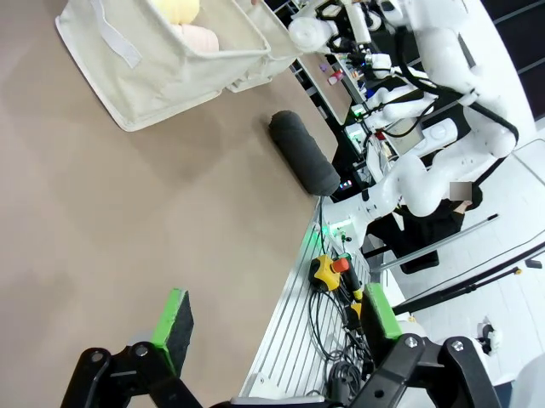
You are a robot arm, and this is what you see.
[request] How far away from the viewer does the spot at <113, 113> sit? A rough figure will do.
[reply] 33 centimeters
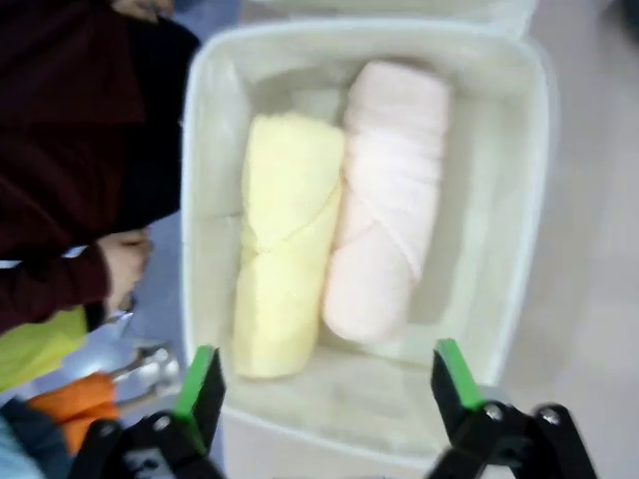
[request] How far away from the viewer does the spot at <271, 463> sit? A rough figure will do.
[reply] 44 centimeters
